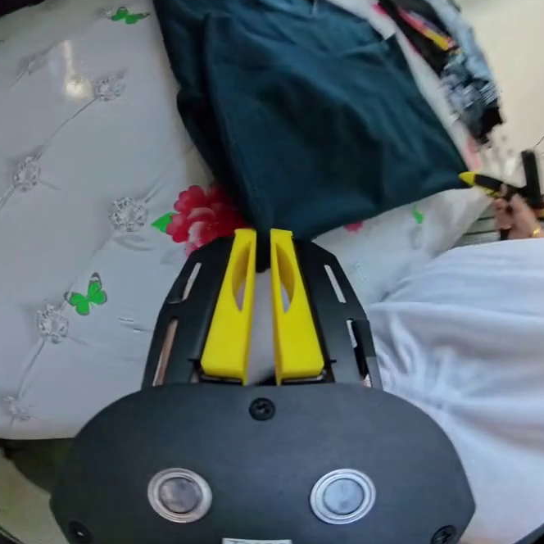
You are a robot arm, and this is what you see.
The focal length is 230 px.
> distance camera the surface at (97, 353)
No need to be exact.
17 centimetres
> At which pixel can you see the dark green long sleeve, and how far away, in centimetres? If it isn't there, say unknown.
(305, 102), 22 centimetres
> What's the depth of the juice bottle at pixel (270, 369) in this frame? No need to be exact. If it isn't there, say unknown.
unknown
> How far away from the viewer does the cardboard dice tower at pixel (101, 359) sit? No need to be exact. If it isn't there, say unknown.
unknown
